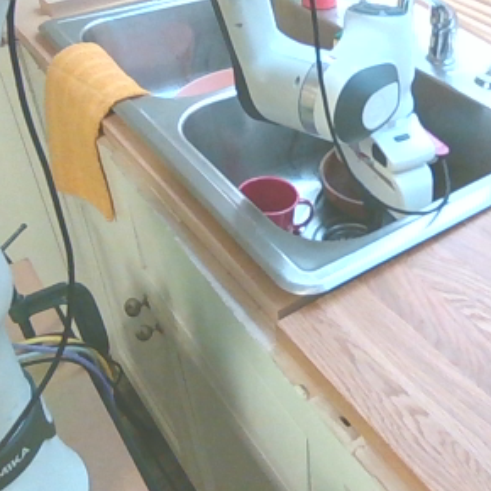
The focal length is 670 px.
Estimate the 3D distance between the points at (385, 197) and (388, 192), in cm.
1.6
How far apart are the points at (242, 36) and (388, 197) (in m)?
0.28
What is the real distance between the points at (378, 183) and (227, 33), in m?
0.28
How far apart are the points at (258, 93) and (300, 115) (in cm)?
5.8
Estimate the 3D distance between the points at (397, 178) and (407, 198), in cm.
2.8
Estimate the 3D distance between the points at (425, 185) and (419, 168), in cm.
2.2
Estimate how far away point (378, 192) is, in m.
0.87
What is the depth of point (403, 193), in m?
0.79
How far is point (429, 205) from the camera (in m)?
0.81
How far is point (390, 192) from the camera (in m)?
0.83
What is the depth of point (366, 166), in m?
0.88
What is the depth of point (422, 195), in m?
0.80
